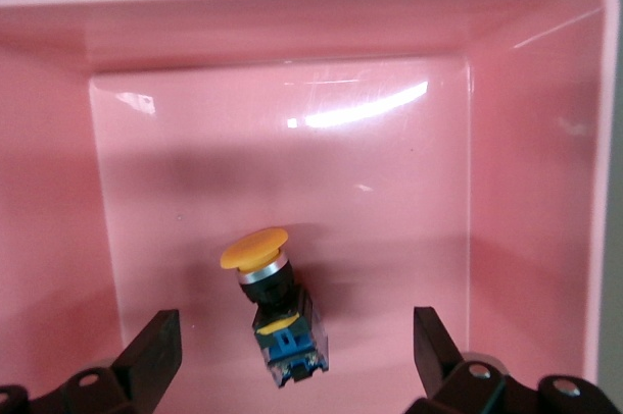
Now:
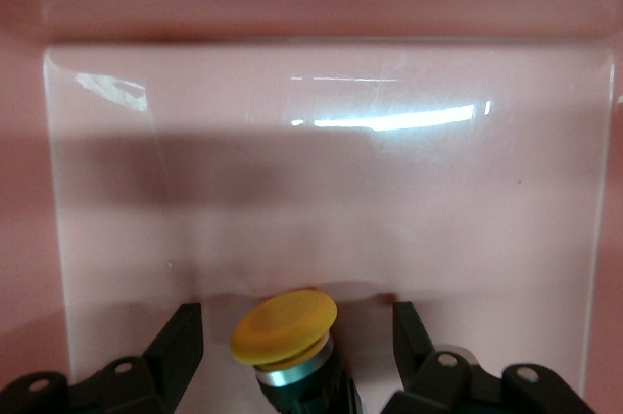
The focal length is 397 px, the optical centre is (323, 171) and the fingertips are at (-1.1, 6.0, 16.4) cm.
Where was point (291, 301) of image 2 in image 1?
[259, 234]
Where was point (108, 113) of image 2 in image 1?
[134, 120]
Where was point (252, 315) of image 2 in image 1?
[235, 244]
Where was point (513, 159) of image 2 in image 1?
[406, 134]
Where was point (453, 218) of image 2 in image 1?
[368, 177]
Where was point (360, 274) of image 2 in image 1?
[307, 218]
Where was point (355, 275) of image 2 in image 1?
[304, 220]
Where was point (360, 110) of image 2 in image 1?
[300, 107]
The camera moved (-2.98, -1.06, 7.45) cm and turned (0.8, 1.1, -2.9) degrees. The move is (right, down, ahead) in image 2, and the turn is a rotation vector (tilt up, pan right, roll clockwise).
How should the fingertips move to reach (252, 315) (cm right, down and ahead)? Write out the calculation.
Match in image 1: (235, 244)
Lens distortion: small
Without the rotation = (235, 244) rotated by (-0.8, -1.1, 2.9) degrees = (223, 245)
Shift in y = 245 - 315 = -70 px
Pixels from centre = 245 - 171 = 74 px
Depth = (focal length * move down - pixels from centre * move ahead) / shift = (397 * (-1.06) - 74 * 7.45) / (-70) = (-420.82 - 551.3) / (-70) = -972.12 / (-70) = 13.9 cm
Right of the camera = (x - centre x) * depth / focal length = (252 - 323) * 13.9 / 397 = -2.5 cm
Down from the camera = (y - centre y) * depth / focal length = (315 - 171) * 13.9 / 397 = 5.0 cm
From the fingertips = (right, down, depth) - fingertips = (-2.5, 5.0, 13.9) - (-1.1, 6.0, 16.4) = (-1.4, -1.0, -2.5) cm
Between the fingers? maybe
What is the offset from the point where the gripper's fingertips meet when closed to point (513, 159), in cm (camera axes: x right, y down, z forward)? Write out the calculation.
Match in image 1: (406, 134)
Lens distortion: small
Without the rotation = (406, 134) rotated by (-0.8, -1.1, 2.9) degrees = (400, 144)
Shift in x = 400 - 513 = -113 px
Pixels from centre = 400 - 323 = 77 px
Depth = (focal length * move right - pixels from centre * move ahead) / shift = (397 * (-2.98) - 77 * 7.45) / (-113) = (-1183.06 - 573.65) / (-113) = -1756.71 / (-113) = 15.5 cm
Right of the camera = (x - centre x) * depth / focal length = (513 - 323) * 15.5 / 397 = 7.4 cm
Down from the camera = (y - centre y) * depth / focal length = (159 - 171) * 15.5 / 397 = -0.5 cm
From the fingertips = (right, down, depth) - fingertips = (7.4, -0.5, 15.5) - (-1.1, 6.0, 16.4) = (8.5, -6.5, -0.9) cm
Between the fingers? no
